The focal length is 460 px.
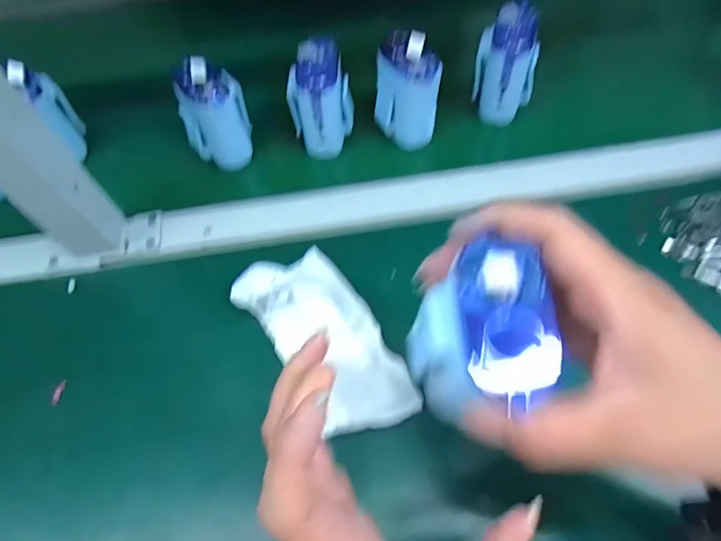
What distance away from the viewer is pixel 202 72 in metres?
0.390

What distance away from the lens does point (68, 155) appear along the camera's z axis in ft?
1.119

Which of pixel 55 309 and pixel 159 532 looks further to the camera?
pixel 55 309

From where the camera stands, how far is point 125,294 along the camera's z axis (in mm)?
398

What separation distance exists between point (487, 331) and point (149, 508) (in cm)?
26.0

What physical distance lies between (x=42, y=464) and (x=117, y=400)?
0.059m

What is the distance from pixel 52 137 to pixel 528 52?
392 millimetres

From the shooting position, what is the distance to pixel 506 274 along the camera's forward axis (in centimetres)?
18.8

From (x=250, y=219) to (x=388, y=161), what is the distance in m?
0.159

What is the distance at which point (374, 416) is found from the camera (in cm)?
30.3

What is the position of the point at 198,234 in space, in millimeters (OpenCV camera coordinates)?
(-145, -32, 409)

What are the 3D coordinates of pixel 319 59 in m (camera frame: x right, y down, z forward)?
(-0.036, -0.185, 0.400)

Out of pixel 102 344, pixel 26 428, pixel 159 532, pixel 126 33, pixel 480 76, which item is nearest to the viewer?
pixel 159 532

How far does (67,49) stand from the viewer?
56.1 cm

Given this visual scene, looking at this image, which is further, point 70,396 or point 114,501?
point 70,396

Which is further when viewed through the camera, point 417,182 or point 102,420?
point 417,182

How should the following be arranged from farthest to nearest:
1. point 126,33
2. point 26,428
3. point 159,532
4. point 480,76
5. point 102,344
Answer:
point 126,33
point 480,76
point 102,344
point 26,428
point 159,532

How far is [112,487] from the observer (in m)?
0.305

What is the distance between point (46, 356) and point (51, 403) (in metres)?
0.041

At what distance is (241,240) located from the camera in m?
0.427

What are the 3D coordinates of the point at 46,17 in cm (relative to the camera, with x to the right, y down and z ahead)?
(-36.6, -29.5, 53.3)

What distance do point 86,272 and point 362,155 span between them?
0.284m

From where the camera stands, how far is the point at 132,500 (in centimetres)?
30.1
